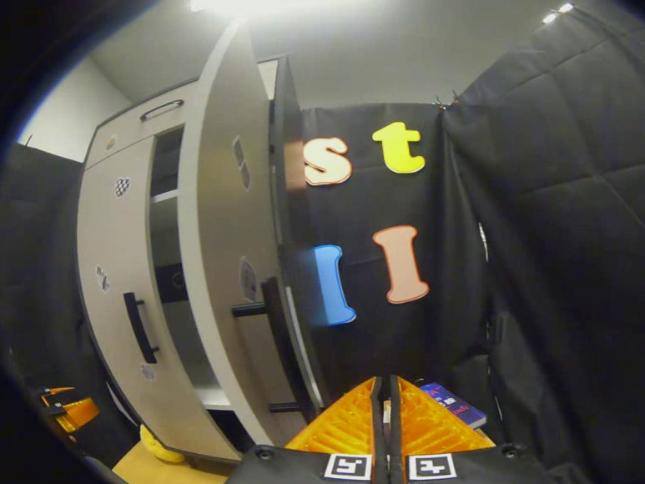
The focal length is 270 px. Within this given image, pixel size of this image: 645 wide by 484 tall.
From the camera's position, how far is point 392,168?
1.00m

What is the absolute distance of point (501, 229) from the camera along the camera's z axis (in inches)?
28.75

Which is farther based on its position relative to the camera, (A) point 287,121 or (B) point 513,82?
(B) point 513,82

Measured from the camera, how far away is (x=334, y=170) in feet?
3.27

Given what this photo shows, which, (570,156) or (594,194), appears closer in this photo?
(594,194)

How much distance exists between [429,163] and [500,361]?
3.104ft

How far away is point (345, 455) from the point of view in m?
0.06

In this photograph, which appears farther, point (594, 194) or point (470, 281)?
point (470, 281)

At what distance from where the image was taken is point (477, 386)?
78.8 centimetres

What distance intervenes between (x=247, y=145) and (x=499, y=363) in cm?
105.5

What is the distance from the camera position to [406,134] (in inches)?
40.20

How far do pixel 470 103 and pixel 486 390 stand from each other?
131.5 cm

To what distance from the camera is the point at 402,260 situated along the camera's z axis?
95.4 centimetres

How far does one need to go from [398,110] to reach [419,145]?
229 mm

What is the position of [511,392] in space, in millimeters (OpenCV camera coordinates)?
(647, 619, 634)

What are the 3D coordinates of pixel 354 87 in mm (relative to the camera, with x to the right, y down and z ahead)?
(96, -842, 1077)

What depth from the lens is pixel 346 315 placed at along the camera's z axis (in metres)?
0.89
